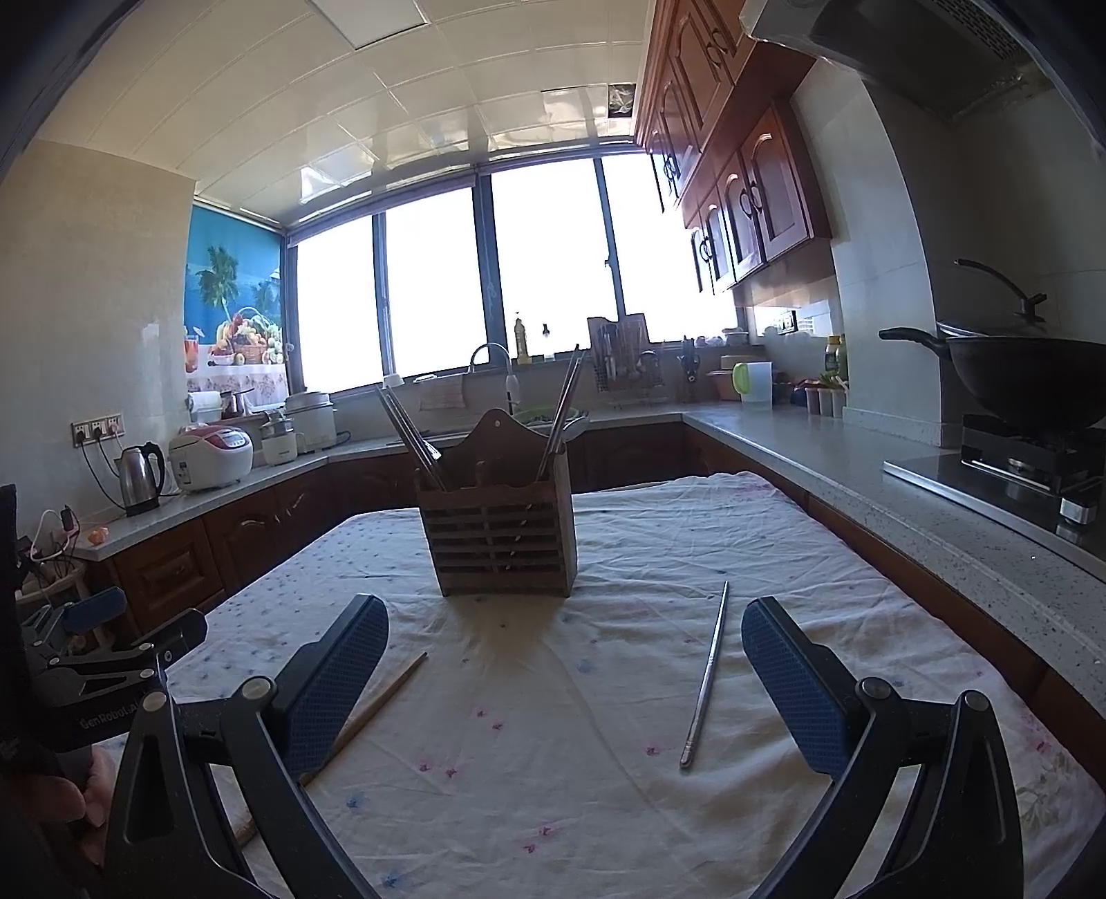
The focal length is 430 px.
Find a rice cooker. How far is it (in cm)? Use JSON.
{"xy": [209, 457], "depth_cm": 99.5}
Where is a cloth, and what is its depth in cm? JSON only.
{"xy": [520, 769], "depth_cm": 19.0}
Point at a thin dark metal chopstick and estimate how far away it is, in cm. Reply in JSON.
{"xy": [708, 675], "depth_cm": 24.3}
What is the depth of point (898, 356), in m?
0.589
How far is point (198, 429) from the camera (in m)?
1.021
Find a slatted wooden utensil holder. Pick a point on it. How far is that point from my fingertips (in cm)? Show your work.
Where the fingertips would meet: at (565, 590), depth ≈ 12.9 cm
Slatted wooden utensil holder: at (501, 532), depth ≈ 38.5 cm
Forward = object depth - fingertip depth = 38.5 - 12.9 = 25.6 cm
Right of the fingertips ≈ -5.6 cm
Down from the fingertips ≈ 1.7 cm
Distance = √(forward² + right² + down²) = √(25.6² + (-5.6)² + 1.7²) = 26.3 cm
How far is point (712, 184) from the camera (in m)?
1.232
